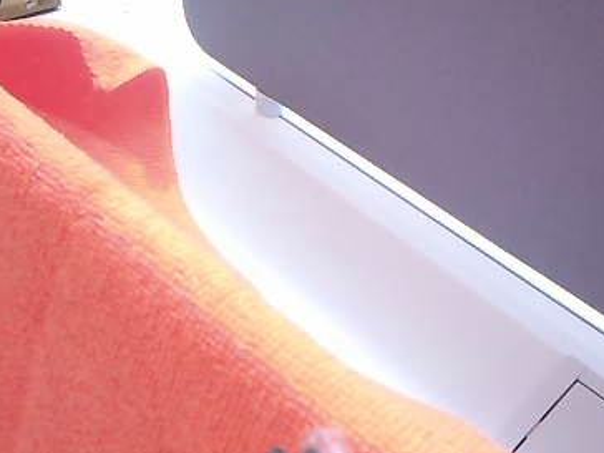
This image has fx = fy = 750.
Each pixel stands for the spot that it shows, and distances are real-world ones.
distance from the spot at (x=472, y=354) to the spot at (x=359, y=58) = 20.5 cm.
the spot at (x=299, y=311) z distance from camera = 46.2 cm.
estimated depth of the spot at (x=432, y=30) = 44.0 cm.
more distant of the spot at (x=452, y=409) / the spot at (x=359, y=58) = The spot at (x=359, y=58).
the spot at (x=506, y=261) camera range = 49.4 cm.
